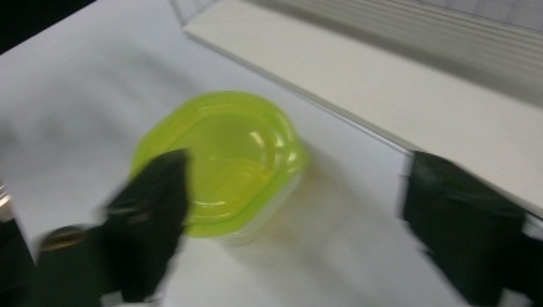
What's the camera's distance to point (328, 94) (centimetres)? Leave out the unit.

27.1

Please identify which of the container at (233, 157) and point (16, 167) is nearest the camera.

container at (233, 157)

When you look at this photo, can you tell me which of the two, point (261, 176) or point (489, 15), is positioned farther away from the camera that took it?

point (489, 15)

